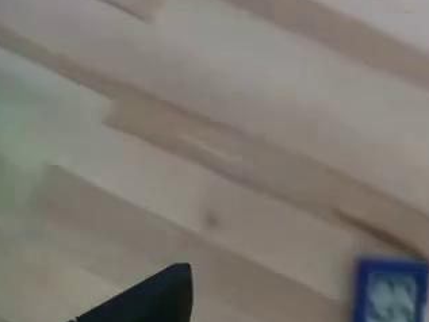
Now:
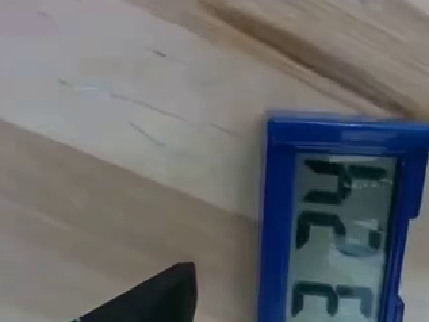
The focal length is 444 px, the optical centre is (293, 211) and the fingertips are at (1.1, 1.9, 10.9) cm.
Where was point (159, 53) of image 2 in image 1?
[312, 230]
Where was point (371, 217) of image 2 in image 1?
[405, 305]
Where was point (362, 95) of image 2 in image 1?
[399, 248]
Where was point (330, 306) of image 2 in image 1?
out of view
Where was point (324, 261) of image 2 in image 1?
out of view
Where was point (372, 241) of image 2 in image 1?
[406, 318]
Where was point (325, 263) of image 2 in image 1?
out of view
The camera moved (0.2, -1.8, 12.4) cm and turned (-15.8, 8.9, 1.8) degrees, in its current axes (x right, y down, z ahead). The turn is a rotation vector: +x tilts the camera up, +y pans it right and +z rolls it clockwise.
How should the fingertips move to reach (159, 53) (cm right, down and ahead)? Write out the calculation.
In image 1: (312, 230)
Lens distortion: small
With the camera's turn undone = (312, 230) rotated by (15.8, -8.9, -1.8) degrees = (241, 106)
Disparity in x = 241 - 159 = 82 px
Pixels from centre = 241 - 293 = -52 px
Depth = (focal length * move right - pixels from centre * move ahead) / disparity = (444 * 0.2 - (-52) * 12.4) / 82 = (88.8 - (-644.8)) / 82 = 733.6 / 82 = 8.9 cm
Right of the camera = (x - centre x) * depth / focal length = (159 - 293) * 8.9 / 444 = -2.7 cm
Down from the camera = (y - centre y) * depth / focal length = (53 - 211) * 8.9 / 444 = -3.2 cm
Offset = (right, down, depth) - fingertips = (-2.7, -3.2, 8.9) - (1.1, 1.9, 10.9) = (-3.8, -5.1, -2.0) cm
Between the fingers? no
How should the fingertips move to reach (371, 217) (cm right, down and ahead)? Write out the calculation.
In image 1: (405, 305)
Lens distortion: small
With the camera's turn undone = (405, 305) rotated by (15.8, -8.9, -1.8) degrees = (333, 178)
Disparity in y = 178 - 217 = -39 px
Pixels from centre = 178 - 211 = -33 px
Depth = (focal length * move down - pixels from centre * move ahead) / disparity = (444 * (-1.8) - (-33) * 12.4) / (-39) = (-799.2 - (-409.2)) / (-39) = -390 / (-39) = 10.0 cm
Right of the camera = (x - centre x) * depth / focal length = (371 - 293) * 10.0 / 444 = 1.8 cm
Down from the camera = (y - centre y) * depth / focal length = (217 - 211) * 10.0 / 444 = 0.1 cm
Offset = (right, down, depth) - fingertips = (1.8, 0.1, 10.0) - (1.1, 1.9, 10.9) = (0.7, -1.8, -0.9) cm
Between the fingers? no
